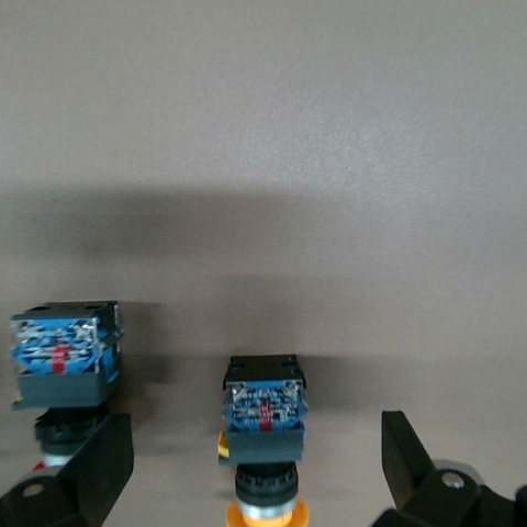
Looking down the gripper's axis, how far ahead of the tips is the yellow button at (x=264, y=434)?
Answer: 20 millimeters more.
